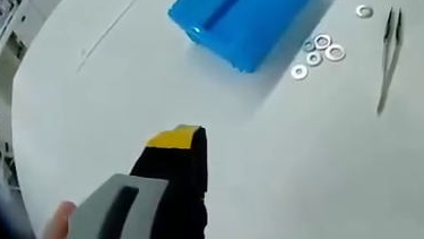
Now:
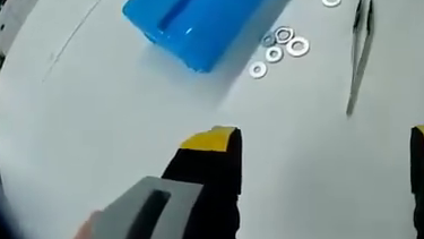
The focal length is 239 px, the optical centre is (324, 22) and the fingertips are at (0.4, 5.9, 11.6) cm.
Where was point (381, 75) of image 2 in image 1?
[410, 80]
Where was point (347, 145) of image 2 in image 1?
[377, 141]
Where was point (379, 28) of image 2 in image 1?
[407, 39]
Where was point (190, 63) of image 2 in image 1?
[236, 64]
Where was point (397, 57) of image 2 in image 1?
[422, 65]
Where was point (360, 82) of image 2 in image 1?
[389, 85]
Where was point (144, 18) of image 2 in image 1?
[188, 20]
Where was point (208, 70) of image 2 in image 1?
[252, 71]
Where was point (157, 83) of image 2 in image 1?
[201, 81]
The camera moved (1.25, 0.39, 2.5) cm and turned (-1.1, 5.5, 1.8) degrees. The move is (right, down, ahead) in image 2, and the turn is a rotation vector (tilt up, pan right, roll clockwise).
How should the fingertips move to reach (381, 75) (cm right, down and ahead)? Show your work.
Match in image 1: (410, 80)
Lens distortion: small
Without the rotation = (410, 80) rotated by (1.1, -5.5, -1.8) degrees = (386, 71)
Shift in x = 386 − 381 = 5 px, too small to triangulate
Estimated depth ≈ 18.7 cm
Right of the camera = (x − centre x) × depth / focal length = (381 − 324) × 18.7 / 239 = 4.5 cm
Down from the camera = (y − centre y) × depth / focal length = (75 − 22) × 18.7 / 239 = 4.1 cm
From the fingertips = (right, down, depth) − fingertips = (4.5, 4.1, 18.7) − (0.4, 5.9, 11.6) = (4.1, -1.8, 7.1) cm
Between the fingers? no
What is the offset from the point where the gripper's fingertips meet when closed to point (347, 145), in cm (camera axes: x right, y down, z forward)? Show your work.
Match in image 1: (377, 141)
Lens distortion: too large to triangulate
Estimated depth ≈ 15.3 cm
Right of the camera ≈ 1.6 cm
Down from the camera ≈ 8.7 cm
From the fingertips = (right, down, depth) − fingertips = (1.6, 8.7, 15.3) − (0.4, 5.9, 11.6) = (1.2, 2.8, 3.7) cm
Between the fingers? no
